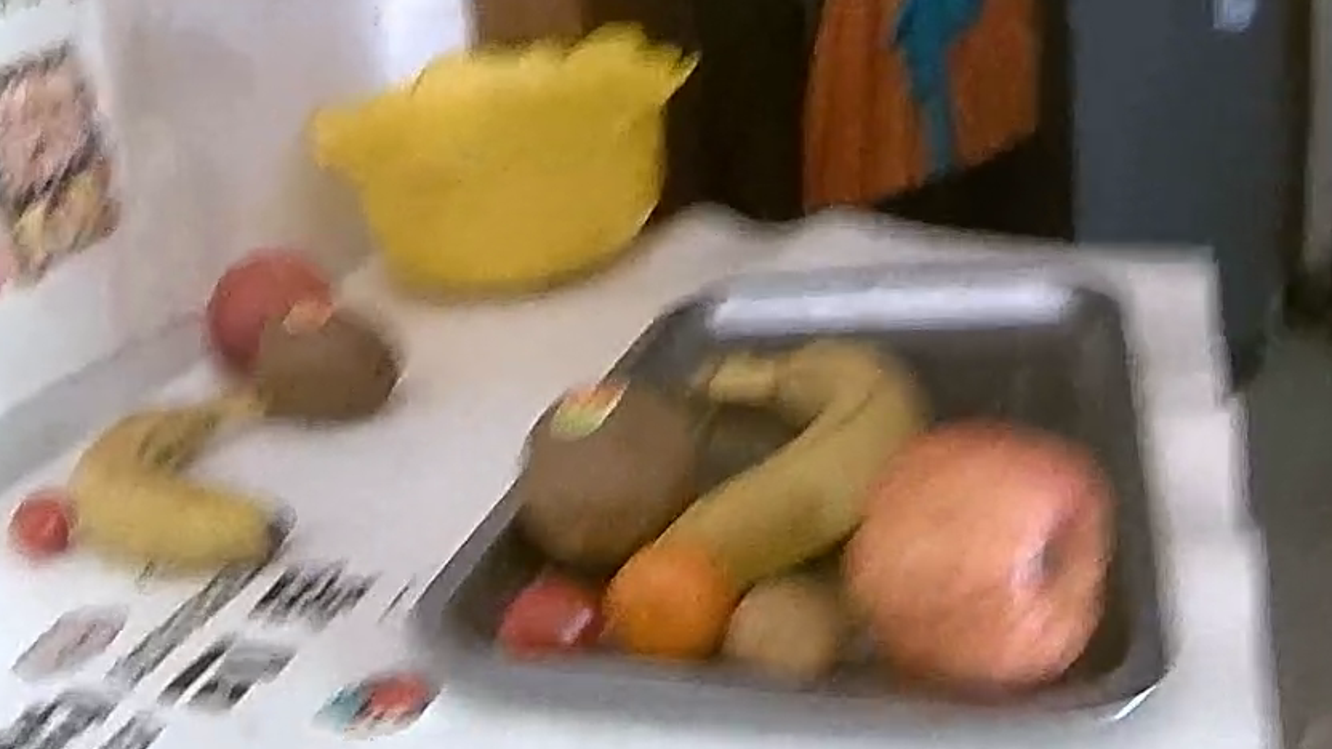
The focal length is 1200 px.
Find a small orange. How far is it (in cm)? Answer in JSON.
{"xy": [671, 602], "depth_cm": 30.1}
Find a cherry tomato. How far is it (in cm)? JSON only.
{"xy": [40, 530], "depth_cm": 39.3}
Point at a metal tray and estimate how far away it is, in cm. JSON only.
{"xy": [1001, 343], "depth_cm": 48.2}
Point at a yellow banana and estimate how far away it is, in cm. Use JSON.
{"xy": [138, 508], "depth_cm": 38.0}
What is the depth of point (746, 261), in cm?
65.7
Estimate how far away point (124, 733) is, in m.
0.30
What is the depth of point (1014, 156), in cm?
143.3
